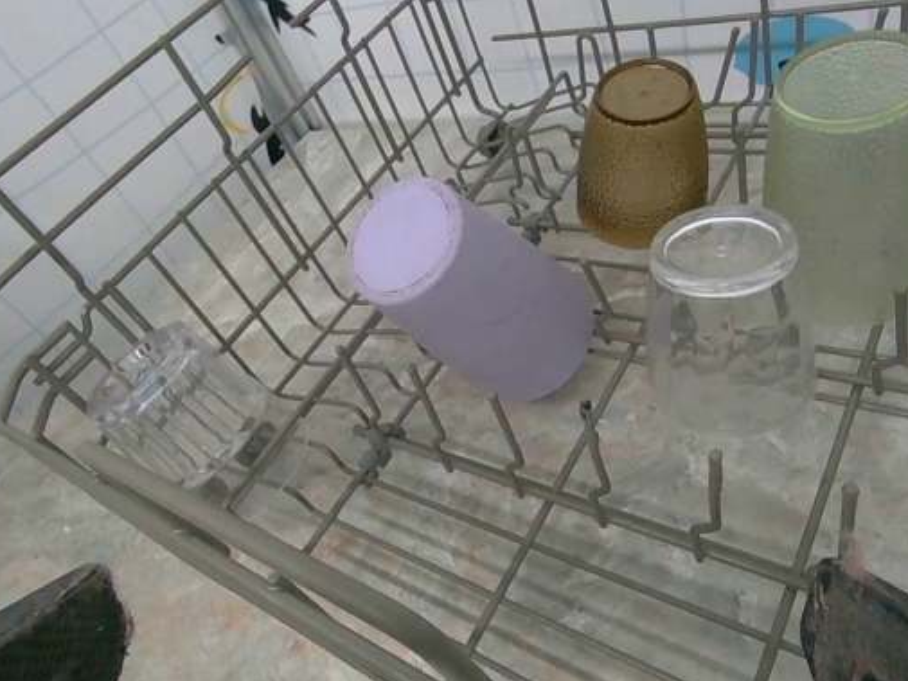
The amber cup at [644, 150] measures 0.065 meters across.
Looking at the small cup at [729, 336] and the amber cup at [644, 150], the camera sits closer to the small cup.
Between the green cup at [863, 164] and the corner cup at [171, 399], the one that lies farther from the camera is the corner cup.
Along its longest axis, the small cup at [729, 336] measures 0.104 meters.
A straight line from the green cup at [863, 164] to the corner cup at [171, 399] would be 0.324 meters long.
Along the camera's viewing axis, the lavender cup at [475, 300] is 0.309 meters out.
Physically, the amber cup at [644, 150] is about 0.098 meters in length.
